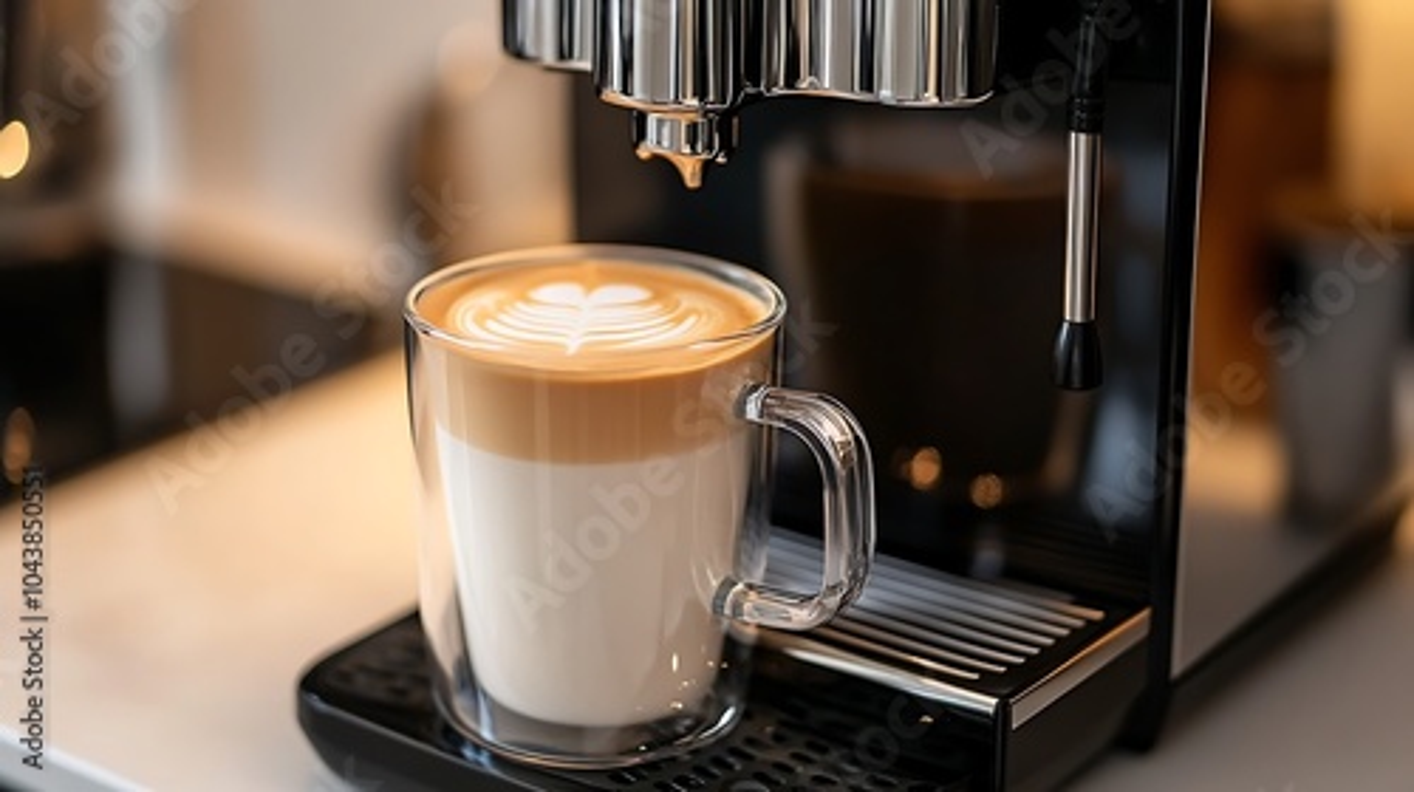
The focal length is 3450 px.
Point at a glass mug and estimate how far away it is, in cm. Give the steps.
Pixel: (609, 496)
Endpoints: (609, 247), (609, 762)
Size in pixels = 762 - 247 = 515 px
Real size ≈ 11.6 cm
Distance from the camera = focal length × real size / size in pixels = 3450 × 11.6 / 515 = 77.7 cm
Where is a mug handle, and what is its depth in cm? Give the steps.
Pixel: (838, 510)
Endpoints: (804, 629), (821, 394)
Size in pixels = √((821 - 804)² + (629 - 394)²) = 236 px
Real size ≈ 5.2 cm
Distance from the camera = focal length × real size / size in pixels = 3450 × 5.2 / 236 = 76.0 cm
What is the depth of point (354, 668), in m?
0.829
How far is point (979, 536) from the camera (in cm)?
85.5
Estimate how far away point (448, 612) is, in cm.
80.0
